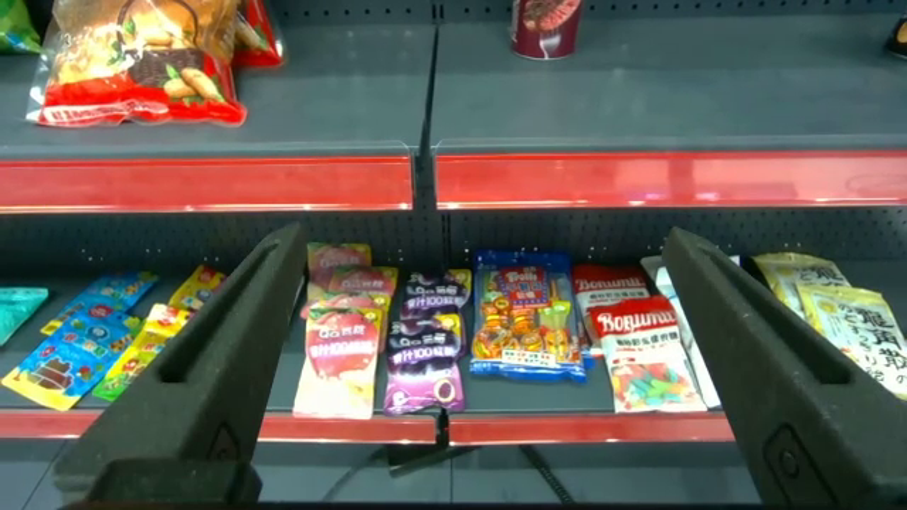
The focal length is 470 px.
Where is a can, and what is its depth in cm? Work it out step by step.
Pixel: (533, 43)
Edge pixels: (510, 29), (577, 29)
Apparent span = 577 - 510 = 67 px
True span ≈ 6.4 cm
Depth = focal length · true span / apparent span = 470 · 6.4 / 67 = 44.9 cm
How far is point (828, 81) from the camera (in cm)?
40.1
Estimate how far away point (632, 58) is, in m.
0.448
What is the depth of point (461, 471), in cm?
90.9
